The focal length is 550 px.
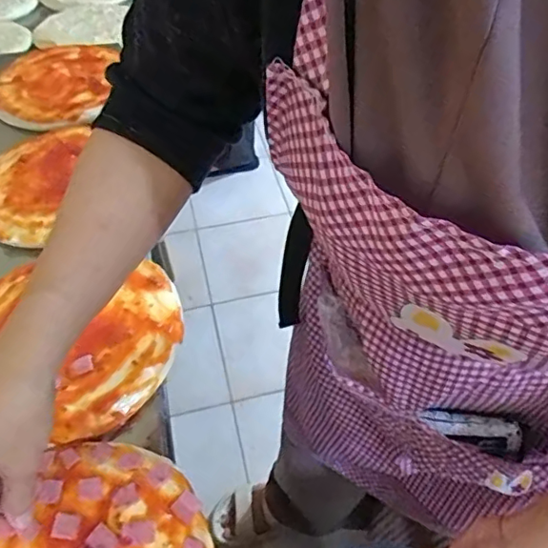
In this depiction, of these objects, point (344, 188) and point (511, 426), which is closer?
point (344, 188)

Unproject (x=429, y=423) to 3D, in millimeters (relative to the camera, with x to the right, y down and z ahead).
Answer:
(122, 117, 428)

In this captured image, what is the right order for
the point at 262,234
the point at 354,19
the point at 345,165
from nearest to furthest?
the point at 354,19
the point at 345,165
the point at 262,234

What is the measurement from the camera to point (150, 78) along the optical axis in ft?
1.07

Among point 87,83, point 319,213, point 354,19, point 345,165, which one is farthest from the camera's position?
point 87,83

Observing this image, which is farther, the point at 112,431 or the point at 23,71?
the point at 23,71

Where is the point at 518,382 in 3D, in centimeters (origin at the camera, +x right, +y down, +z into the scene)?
(16.8, 7.4, 37.1)

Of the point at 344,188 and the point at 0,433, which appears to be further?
the point at 0,433

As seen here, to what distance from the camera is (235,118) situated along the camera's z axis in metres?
0.39

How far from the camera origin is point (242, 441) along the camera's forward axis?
4.223 feet

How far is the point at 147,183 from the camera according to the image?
36.6cm

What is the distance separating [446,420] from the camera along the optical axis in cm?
42.7

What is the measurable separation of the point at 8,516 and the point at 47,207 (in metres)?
0.35

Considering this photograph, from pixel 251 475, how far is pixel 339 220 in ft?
3.60

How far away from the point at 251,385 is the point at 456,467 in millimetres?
953

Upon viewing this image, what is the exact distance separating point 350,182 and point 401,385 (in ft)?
0.78

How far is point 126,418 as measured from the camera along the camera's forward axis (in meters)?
0.46

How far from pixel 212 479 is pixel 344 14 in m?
1.19

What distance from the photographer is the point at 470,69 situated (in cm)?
15.3

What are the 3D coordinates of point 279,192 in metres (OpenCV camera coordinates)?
(0.020, -0.257, 1.690)

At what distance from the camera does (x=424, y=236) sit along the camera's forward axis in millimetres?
201

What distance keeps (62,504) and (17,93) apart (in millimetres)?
582

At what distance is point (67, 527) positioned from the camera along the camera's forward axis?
1.290 ft
